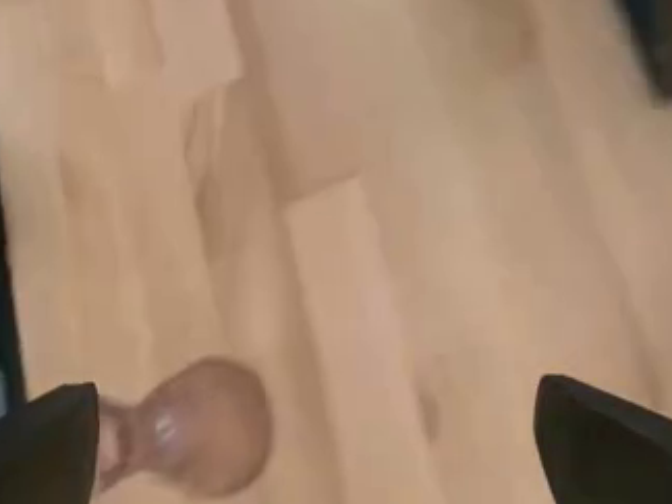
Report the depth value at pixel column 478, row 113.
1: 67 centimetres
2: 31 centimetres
2
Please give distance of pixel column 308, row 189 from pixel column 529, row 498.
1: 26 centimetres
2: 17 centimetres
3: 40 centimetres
2
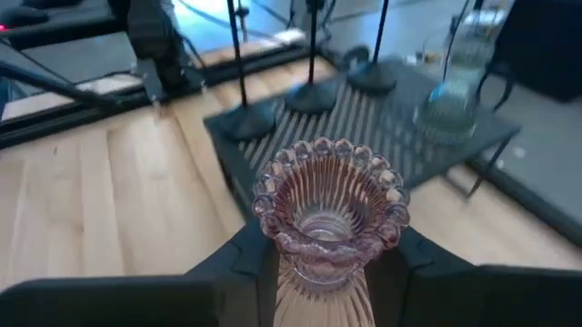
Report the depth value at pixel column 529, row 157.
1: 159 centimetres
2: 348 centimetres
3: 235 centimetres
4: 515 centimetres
1
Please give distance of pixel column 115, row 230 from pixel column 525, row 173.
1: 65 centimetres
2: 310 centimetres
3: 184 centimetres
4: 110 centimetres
3
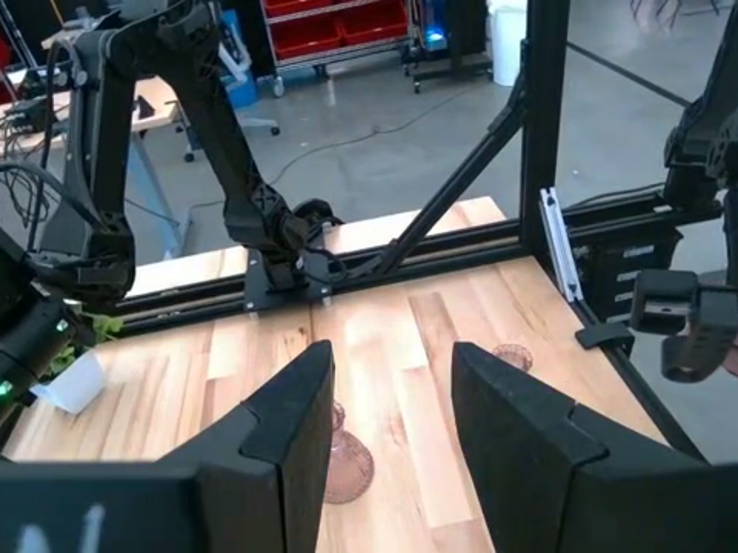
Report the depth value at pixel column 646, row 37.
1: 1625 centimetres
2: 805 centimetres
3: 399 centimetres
3
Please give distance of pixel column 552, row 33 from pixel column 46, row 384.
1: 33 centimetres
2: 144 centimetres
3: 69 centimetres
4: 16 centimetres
3
